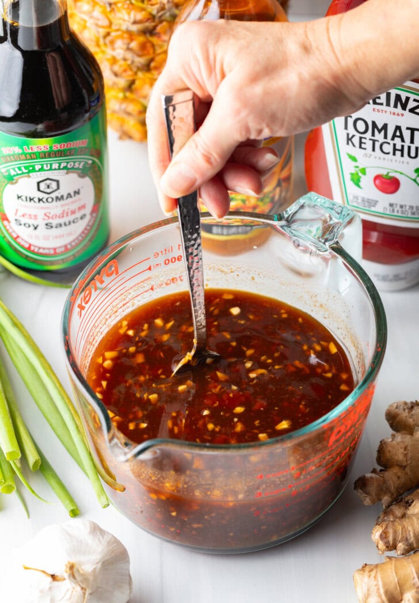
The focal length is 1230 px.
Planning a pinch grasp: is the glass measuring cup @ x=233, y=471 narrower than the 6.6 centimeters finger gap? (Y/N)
N

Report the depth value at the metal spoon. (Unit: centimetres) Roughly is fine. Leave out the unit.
60

